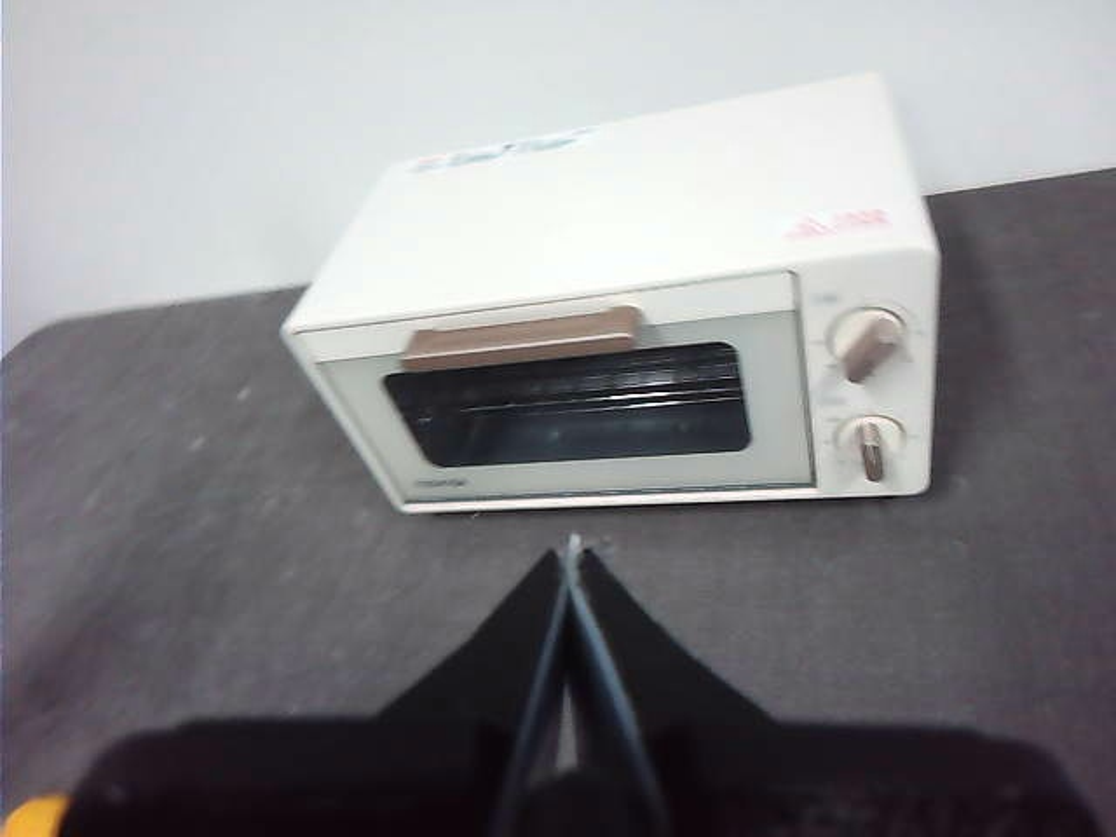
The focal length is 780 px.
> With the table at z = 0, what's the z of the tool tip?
Roughly 324 mm
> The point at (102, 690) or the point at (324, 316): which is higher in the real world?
The point at (324, 316)
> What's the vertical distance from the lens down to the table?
Roughly 431 mm
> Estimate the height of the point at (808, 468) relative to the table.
Roughly 52 mm
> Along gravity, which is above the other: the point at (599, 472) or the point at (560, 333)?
The point at (560, 333)
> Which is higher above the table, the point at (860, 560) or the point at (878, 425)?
The point at (878, 425)
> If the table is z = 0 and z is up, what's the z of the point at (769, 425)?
Roughly 91 mm
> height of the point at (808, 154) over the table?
Roughly 203 mm
